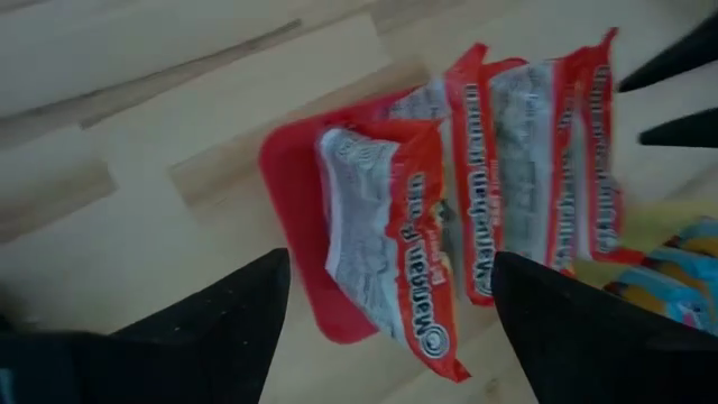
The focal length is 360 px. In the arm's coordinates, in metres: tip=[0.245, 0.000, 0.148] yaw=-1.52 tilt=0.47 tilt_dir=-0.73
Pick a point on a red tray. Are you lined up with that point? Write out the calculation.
Red tray: at (294, 192)
Where the gripper would land: (306, 230)
Offset right in the image ~ -0.008 m
Offset up in the image ~ 0.025 m
Image right, in the arm's axes = (cos(yaw), sin(yaw)) = (cos(-1.52), sin(-1.52)) = (0.051, -0.999)
Image up, in the arm's axes = (-sin(yaw), cos(yaw)) = (0.999, 0.051)
Move = offset right * image right + offset up * image up = -0.008 * (0.051, -0.999) + 0.025 * (0.999, 0.051) = (0.025, 0.009) m
Target = tip + move = (0.245, 0.000) + (0.025, 0.009) = (0.270, 0.009) m
Length of the move = sqrt(0.025**2 + 0.009**2) = 0.027 m
Lined up (within 0.02 m)? 0.027 >= 0.02, so no
